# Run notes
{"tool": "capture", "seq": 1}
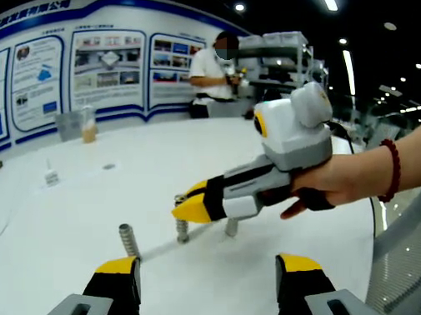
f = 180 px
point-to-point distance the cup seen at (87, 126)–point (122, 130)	28 centimetres
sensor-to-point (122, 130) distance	94 centimetres
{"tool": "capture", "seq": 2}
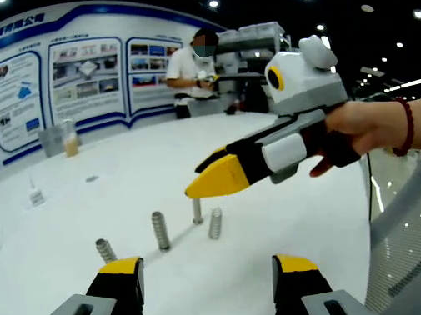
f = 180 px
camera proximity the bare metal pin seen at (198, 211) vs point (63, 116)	The bare metal pin seen at (198, 211)
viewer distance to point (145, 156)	55 centimetres
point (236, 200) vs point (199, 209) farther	Point (236, 200)
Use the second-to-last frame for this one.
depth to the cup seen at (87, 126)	66 centimetres
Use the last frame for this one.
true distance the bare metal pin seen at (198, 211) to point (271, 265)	13 centimetres
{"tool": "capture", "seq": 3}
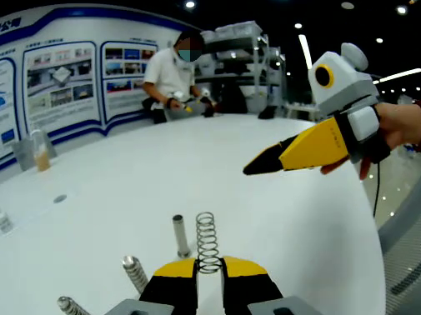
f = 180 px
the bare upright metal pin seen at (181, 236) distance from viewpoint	17 centimetres
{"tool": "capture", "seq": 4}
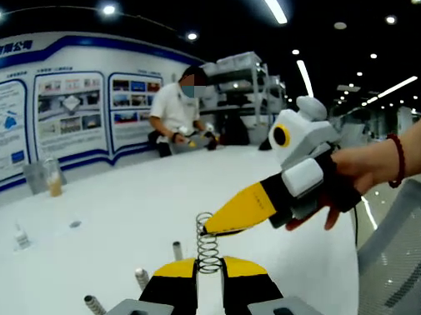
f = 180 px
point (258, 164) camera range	93 centimetres
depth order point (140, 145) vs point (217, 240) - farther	Point (140, 145)
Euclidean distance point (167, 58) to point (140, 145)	164 centimetres
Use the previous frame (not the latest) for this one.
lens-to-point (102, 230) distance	22 centimetres
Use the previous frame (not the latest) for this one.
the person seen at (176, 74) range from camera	136 centimetres
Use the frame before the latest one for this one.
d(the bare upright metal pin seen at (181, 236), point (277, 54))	362 centimetres
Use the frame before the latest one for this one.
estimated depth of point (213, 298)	13 centimetres
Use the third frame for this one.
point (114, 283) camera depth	14 centimetres
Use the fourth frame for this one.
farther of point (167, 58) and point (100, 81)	Point (167, 58)
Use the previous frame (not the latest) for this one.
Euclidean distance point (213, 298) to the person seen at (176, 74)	151 centimetres
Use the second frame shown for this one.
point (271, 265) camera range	17 centimetres
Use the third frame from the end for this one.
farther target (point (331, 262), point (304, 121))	Point (331, 262)
